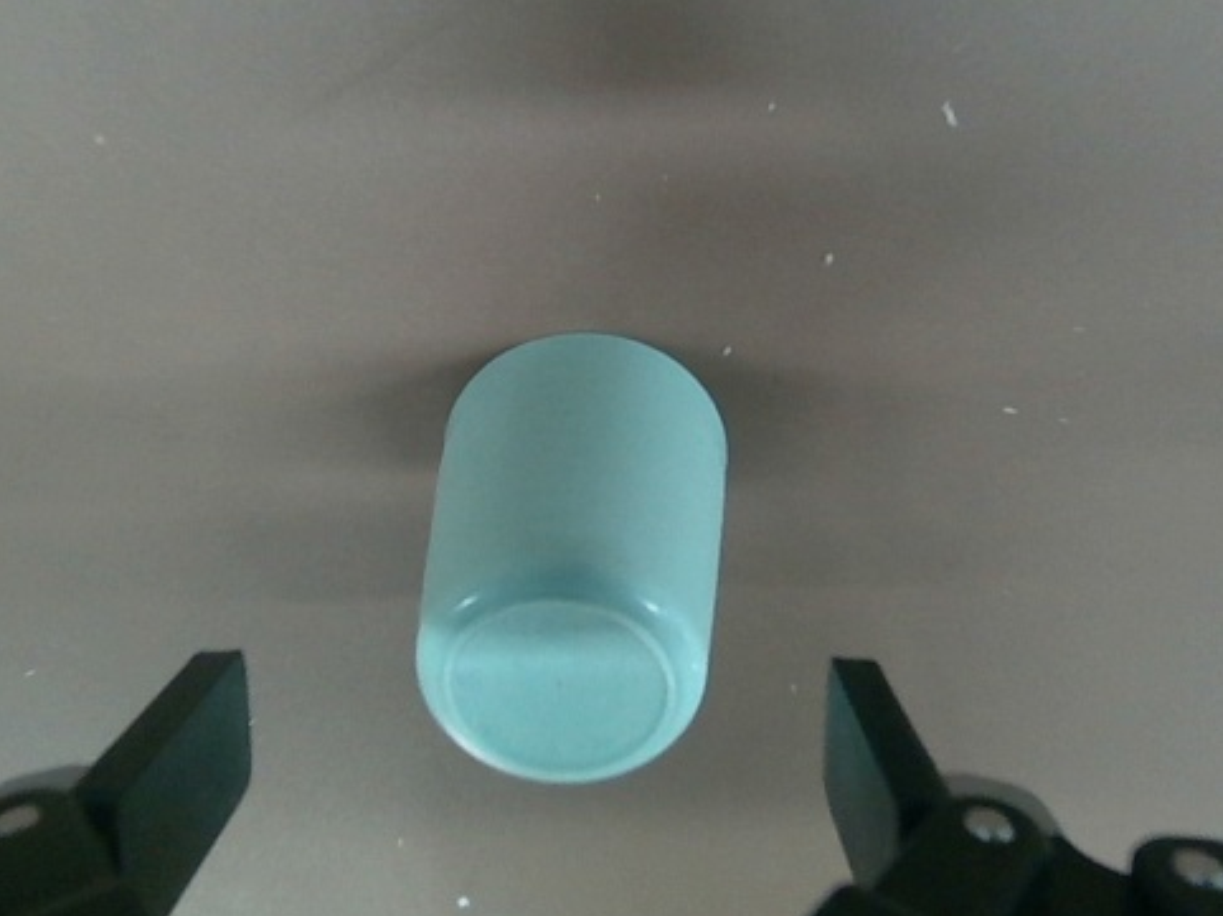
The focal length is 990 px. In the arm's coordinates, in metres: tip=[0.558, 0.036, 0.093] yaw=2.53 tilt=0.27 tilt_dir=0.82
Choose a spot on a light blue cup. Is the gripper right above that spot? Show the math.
Light blue cup: pixel (582, 478)
Spot straight below the gripper: (554, 634)
Error right in the image ~ 0.003 m
Error up in the image ~ 0.010 m
Image right, in the arm's axes = (cos(yaw), sin(yaw)) = (cos(2.53), sin(2.53)) = (-0.819, 0.574)
Image up, in the arm's axes = (-sin(yaw), cos(yaw)) = (-0.574, -0.819)
Move = error right * image right + error up * image up = 0.003 * (-0.819, 0.574) + 0.010 * (-0.574, -0.819) = (-0.008, -0.006) m
Goal = tip + move = (0.558, 0.036) + (-0.008, -0.006) = (0.550, 0.030) m
Distance to move = sqrt((-0.008)**2 + (-0.006)**2) = 0.010 m
Lined up (within 0.02 m)? 0.010 < 0.02, so yes
